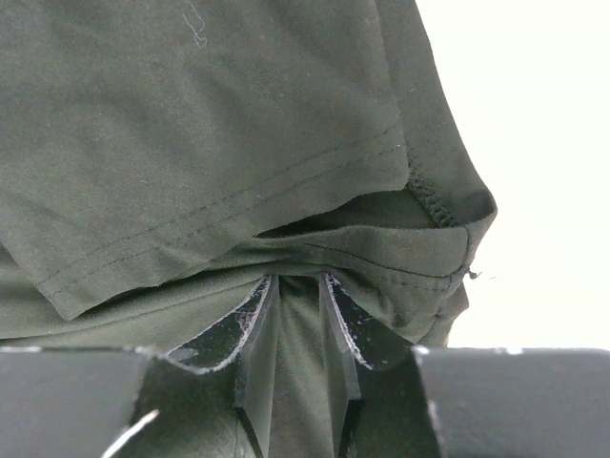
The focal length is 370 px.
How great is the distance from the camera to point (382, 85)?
121 millimetres

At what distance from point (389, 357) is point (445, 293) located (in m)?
0.083

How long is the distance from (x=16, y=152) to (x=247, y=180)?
0.081 metres

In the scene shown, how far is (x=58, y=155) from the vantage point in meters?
0.131

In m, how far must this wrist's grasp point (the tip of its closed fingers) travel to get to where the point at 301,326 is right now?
0.020

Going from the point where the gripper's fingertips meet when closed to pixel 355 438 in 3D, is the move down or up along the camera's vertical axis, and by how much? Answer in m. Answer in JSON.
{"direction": "down", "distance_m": 0.020}

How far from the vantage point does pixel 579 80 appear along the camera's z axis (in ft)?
0.406

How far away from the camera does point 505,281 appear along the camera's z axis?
6.13 inches

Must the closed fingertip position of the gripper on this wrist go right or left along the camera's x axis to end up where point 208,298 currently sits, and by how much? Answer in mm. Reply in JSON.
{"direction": "left", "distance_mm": 37}

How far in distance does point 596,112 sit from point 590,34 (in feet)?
0.083

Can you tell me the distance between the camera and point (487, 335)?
0.546 feet

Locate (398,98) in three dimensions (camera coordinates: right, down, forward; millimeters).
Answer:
(33, -45, 127)

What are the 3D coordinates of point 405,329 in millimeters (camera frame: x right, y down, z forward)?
(42, 41, 153)

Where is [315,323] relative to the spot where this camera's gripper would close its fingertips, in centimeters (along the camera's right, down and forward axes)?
(0.7, 1.8, 0.5)

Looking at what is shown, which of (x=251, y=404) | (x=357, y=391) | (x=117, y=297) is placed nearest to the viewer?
(x=357, y=391)

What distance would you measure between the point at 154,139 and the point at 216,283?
5.8 centimetres

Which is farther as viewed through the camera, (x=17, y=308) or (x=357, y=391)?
(x=17, y=308)

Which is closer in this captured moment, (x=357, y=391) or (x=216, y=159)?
(x=357, y=391)

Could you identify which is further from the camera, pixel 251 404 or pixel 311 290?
pixel 311 290

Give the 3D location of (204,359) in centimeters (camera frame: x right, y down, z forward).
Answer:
(-1.9, 2.4, 7.0)

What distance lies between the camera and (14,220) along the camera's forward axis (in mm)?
136

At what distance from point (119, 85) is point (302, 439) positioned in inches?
6.46

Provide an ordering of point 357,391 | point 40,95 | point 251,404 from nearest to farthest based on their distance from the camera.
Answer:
point 357,391 < point 251,404 < point 40,95

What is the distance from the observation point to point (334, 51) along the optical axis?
0.118 meters

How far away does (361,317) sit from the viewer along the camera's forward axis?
0.098 meters

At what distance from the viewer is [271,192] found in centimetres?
13.3

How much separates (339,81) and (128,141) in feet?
0.248
